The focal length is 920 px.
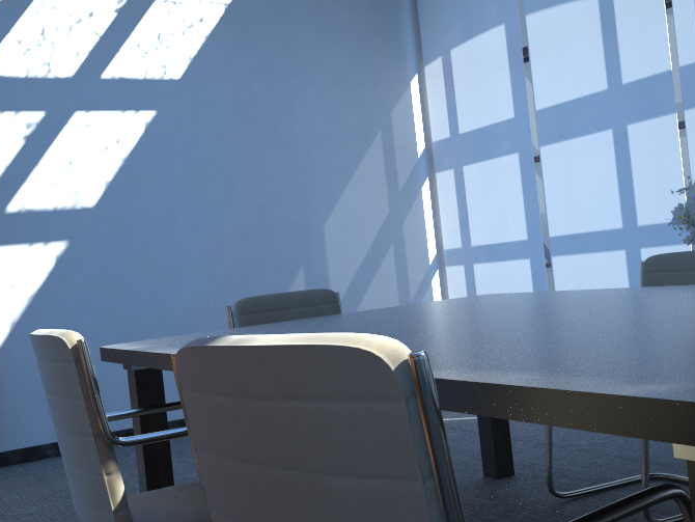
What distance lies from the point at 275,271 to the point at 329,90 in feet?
4.82

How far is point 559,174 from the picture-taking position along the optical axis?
240 inches

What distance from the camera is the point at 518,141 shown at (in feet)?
21.2

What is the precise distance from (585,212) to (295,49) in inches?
100

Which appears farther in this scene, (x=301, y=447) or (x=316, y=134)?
(x=316, y=134)

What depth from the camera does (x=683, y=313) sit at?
2.11m

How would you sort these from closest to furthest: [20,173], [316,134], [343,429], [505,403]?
1. [343,429]
2. [505,403]
3. [20,173]
4. [316,134]

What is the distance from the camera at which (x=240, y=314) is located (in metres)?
3.98

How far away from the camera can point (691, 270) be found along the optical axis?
3.55 m

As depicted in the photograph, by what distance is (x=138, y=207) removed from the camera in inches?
249

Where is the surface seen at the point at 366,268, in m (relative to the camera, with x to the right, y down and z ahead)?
(0.15, 0.06, 7.15)

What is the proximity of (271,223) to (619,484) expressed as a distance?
372 cm

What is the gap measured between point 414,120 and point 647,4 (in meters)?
2.48

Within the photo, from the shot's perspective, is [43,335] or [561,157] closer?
[43,335]

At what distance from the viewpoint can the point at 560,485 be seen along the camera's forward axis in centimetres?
382

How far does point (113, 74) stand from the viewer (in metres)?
6.30

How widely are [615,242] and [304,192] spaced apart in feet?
7.82

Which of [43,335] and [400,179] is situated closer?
[43,335]

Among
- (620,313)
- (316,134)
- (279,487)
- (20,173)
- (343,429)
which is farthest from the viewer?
(316,134)

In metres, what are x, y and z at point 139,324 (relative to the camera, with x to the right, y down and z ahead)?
(-1.40, 0.43, 6.28)

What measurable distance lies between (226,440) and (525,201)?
5376 mm

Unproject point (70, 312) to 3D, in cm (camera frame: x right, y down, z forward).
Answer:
(-180, 34, 608)

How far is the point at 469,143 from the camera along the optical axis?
6.95 m
